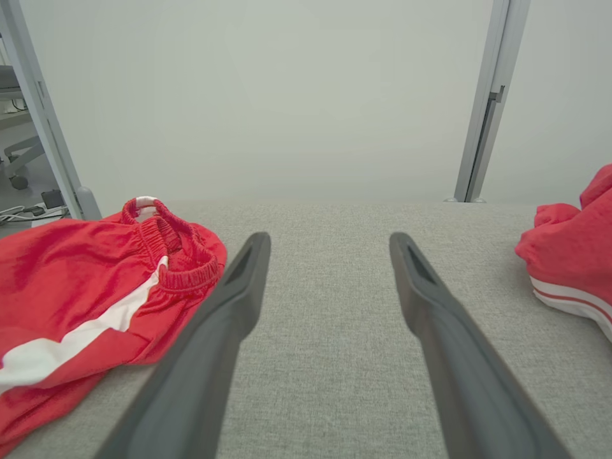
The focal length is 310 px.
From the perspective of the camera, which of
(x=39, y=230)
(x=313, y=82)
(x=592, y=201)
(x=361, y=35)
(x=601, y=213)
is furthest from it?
(x=313, y=82)

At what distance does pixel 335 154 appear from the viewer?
735mm

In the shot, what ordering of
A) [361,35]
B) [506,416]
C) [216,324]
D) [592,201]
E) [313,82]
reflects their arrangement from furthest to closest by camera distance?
1. [313,82]
2. [361,35]
3. [592,201]
4. [216,324]
5. [506,416]

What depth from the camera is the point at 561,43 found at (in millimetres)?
543

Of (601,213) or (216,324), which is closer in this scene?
(216,324)

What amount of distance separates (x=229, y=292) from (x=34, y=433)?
22.2 centimetres

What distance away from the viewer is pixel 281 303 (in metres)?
0.28

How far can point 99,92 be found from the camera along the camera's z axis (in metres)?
0.74

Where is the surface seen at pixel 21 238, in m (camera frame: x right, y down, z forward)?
(-0.235, 0.007, 0.273)

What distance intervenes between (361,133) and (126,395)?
2.075 feet

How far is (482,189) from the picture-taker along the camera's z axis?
726mm

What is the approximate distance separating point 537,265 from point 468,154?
1.733ft

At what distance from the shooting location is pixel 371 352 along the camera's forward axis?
23.1 cm

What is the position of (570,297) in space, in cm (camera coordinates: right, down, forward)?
(21.3, 5.6, 22.8)

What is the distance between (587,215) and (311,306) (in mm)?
230

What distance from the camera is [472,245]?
336 millimetres

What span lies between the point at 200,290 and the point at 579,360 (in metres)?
0.30

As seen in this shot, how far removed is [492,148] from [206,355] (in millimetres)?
783

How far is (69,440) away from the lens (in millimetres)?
198

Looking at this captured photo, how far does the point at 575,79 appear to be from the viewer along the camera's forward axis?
1.863 feet

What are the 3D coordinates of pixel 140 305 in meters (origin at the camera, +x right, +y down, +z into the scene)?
(-0.140, 0.064, 0.279)

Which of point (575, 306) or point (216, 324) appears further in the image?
point (575, 306)

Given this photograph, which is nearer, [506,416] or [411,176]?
[506,416]
